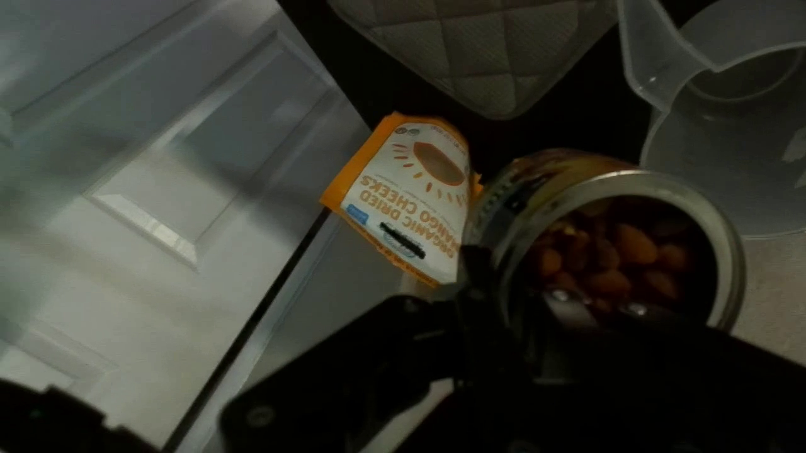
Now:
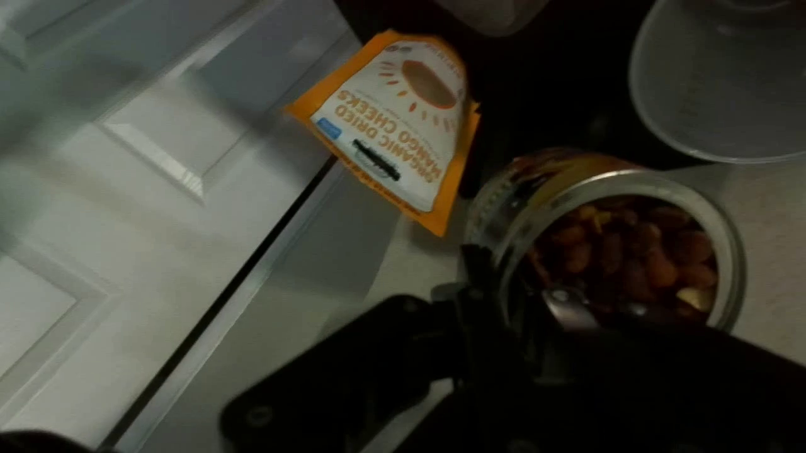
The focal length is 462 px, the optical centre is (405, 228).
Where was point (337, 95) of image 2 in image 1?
[360, 181]
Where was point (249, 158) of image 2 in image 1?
[240, 221]
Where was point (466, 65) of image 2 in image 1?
[468, 142]
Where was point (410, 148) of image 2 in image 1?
[431, 227]
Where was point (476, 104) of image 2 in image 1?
[478, 176]
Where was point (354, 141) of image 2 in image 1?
[380, 224]
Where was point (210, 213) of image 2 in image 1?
[204, 279]
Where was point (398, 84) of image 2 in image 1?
[414, 166]
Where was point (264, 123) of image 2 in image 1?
[253, 185]
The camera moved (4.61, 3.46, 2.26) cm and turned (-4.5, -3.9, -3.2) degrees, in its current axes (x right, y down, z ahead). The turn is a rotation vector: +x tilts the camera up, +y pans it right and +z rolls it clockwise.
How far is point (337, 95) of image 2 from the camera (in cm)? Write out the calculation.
Match in image 1: (360, 181)
Lens distortion: small
Corrected for the turn = (360, 181) rotated by (4.5, 3.9, 3.2) degrees = (395, 143)
Shift in x = 395 - 337 = 58 px
Pixels from centre = 395 - 405 = -10 px
Depth = (focal length * move right - pixels from centre * move ahead) / shift = (462 * 4.61 - (-10) * 2.26) / 58 = (2129.82 - (-22.6)) / 58 = 2152.42 / 58 = 37.1 cm
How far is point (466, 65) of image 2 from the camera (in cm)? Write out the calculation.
Match in image 1: (468, 142)
Lens distortion: small
Corrected for the turn = (468, 142) rotated by (4.5, 3.9, 3.2) degrees = (508, 107)
Shift in x = 508 - 466 = 42 px
Pixels from centre = 508 - 405 = 103 px
Depth = (focal length * move right - pixels from centre * move ahead) / shift = (462 * 4.61 - 103 * 2.26) / 42 = (2129.82 - 232.78) / 42 = 1897.04 / 42 = 45.2 cm
